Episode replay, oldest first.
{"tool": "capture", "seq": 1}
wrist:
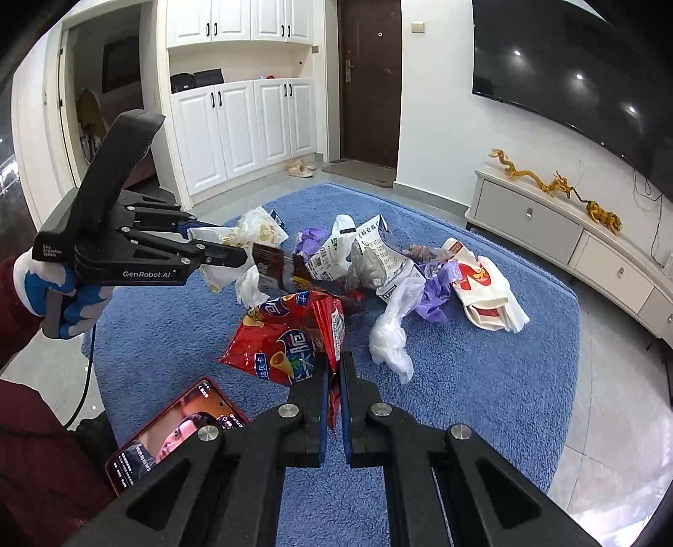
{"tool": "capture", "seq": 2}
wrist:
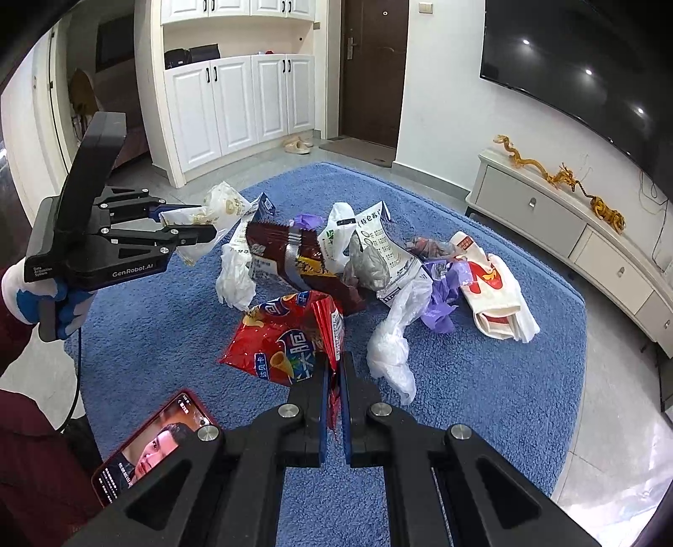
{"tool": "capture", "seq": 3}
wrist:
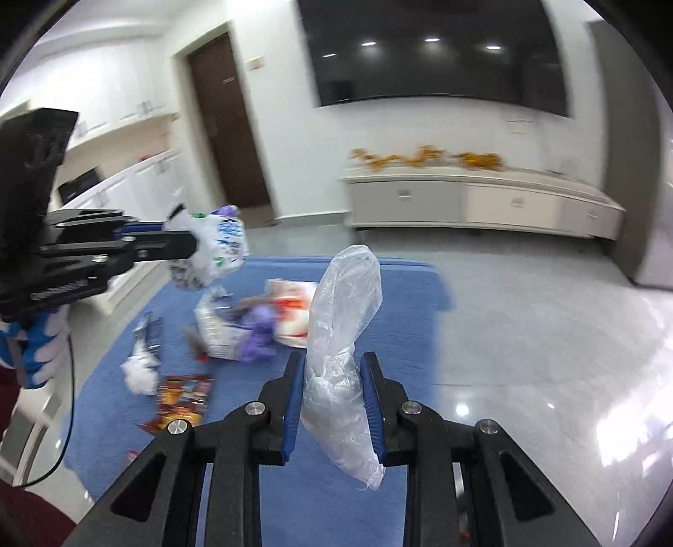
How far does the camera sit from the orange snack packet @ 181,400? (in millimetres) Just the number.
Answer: 277
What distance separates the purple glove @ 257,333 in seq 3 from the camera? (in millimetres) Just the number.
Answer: 324
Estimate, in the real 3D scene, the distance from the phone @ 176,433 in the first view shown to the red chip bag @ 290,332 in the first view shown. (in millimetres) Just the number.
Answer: 148
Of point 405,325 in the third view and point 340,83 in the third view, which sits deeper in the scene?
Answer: point 340,83 in the third view
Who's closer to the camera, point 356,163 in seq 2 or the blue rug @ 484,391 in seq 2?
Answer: blue rug @ 484,391 in seq 2
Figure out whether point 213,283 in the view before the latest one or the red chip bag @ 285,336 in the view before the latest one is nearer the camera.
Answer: red chip bag @ 285,336 in the view before the latest one
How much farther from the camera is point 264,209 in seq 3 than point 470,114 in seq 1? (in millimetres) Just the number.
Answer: 1298
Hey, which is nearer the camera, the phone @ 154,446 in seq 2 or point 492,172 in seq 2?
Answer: phone @ 154,446 in seq 2
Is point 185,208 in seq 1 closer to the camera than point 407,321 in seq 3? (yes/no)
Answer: No
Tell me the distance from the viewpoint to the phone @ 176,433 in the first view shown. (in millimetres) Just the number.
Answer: 163
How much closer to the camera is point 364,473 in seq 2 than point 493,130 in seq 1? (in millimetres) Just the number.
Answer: 856
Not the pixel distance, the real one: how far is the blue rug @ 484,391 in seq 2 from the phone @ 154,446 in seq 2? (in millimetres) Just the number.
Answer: 282
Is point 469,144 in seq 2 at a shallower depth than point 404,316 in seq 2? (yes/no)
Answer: No
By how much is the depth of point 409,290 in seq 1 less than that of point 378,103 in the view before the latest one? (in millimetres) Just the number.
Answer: 1592
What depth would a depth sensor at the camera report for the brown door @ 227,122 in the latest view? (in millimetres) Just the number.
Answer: 1930
